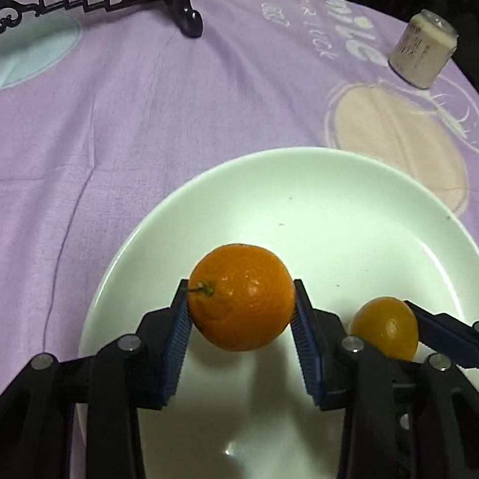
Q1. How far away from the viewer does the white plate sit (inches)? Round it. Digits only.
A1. 4

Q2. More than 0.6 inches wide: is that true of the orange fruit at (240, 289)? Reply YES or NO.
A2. YES.

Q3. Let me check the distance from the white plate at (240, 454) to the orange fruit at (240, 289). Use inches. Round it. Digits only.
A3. 4

